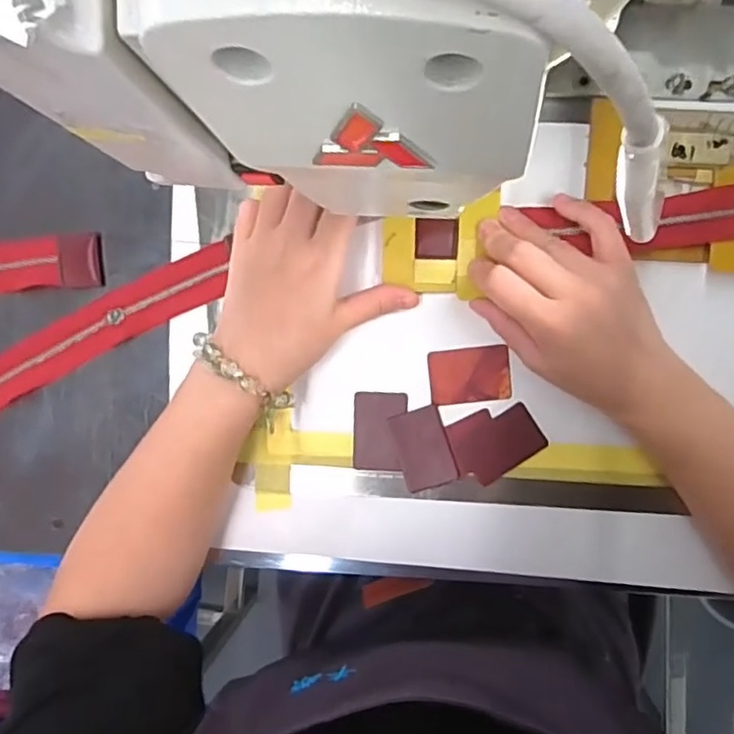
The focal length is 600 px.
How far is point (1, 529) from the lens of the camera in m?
0.428

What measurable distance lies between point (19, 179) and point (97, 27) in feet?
1.006

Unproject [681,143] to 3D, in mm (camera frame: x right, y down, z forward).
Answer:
(189, -131, 365)

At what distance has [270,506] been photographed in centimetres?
40.3

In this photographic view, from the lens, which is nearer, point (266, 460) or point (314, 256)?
point (314, 256)

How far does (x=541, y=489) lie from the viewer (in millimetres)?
382

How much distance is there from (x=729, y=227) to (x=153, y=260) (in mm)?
361

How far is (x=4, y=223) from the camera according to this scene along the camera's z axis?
0.427 m

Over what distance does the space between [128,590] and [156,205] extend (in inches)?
9.54

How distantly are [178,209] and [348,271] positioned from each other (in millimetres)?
116

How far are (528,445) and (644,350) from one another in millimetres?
94

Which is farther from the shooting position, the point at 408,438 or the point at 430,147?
the point at 408,438

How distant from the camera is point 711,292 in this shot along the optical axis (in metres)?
0.372

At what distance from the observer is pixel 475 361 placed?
0.384m

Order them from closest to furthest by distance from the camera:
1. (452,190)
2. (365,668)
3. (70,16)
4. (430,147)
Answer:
1. (70,16)
2. (430,147)
3. (452,190)
4. (365,668)

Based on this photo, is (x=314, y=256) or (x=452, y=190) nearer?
(x=452, y=190)

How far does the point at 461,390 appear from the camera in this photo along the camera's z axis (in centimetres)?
38.6

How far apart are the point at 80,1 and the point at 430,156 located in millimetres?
95

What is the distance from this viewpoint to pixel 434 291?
384mm

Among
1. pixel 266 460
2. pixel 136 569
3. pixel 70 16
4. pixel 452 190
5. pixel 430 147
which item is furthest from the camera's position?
pixel 266 460

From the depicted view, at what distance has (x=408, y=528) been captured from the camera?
0.448 metres

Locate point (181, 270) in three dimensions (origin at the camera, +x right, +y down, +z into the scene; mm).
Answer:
(-118, -59, 406)

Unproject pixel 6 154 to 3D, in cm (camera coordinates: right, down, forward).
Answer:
(-22.7, -13.1, 41.6)
